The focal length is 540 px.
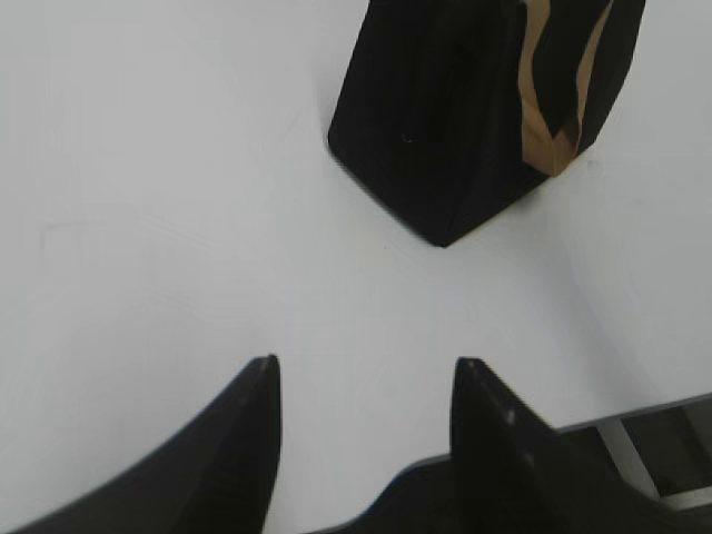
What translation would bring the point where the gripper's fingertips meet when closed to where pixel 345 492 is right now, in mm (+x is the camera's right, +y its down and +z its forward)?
(-11, 113, 211)

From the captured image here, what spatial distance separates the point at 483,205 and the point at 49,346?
1.056 feet

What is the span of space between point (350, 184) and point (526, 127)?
17.0 cm

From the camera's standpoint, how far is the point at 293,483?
331 millimetres

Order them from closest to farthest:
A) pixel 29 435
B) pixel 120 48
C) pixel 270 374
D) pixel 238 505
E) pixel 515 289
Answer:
1. pixel 238 505
2. pixel 270 374
3. pixel 29 435
4. pixel 515 289
5. pixel 120 48

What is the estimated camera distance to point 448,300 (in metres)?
0.423

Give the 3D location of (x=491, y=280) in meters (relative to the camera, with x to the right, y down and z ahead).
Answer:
(0.106, 0.024, 0.439)

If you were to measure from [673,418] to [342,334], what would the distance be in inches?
9.78

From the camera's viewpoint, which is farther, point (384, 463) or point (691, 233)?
point (691, 233)

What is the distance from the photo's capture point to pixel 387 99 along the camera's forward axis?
39.9 centimetres

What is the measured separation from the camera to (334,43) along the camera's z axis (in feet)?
2.044

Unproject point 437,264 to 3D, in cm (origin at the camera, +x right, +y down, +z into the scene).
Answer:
(6.4, 1.1, 44.4)

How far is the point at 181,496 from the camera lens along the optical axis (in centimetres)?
6.9

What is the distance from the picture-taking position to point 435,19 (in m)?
0.333

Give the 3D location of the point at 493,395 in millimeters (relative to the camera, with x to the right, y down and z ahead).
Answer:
(24, 26, 98)

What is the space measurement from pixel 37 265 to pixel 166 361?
0.127 meters

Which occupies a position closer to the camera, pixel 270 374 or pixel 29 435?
pixel 270 374

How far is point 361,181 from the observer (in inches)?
19.33

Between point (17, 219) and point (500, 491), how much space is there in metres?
0.445

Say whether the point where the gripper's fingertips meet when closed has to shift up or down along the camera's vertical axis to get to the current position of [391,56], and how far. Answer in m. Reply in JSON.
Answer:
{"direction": "up", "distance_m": 0.165}

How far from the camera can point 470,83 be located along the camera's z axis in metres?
0.343

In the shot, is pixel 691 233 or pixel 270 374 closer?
pixel 270 374

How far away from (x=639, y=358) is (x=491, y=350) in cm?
11.1

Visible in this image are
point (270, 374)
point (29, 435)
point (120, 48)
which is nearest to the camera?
point (270, 374)

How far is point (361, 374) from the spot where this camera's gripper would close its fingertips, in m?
0.263

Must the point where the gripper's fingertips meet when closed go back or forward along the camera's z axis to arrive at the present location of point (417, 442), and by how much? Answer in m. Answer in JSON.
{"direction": "forward", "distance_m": 0.233}

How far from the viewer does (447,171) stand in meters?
0.399
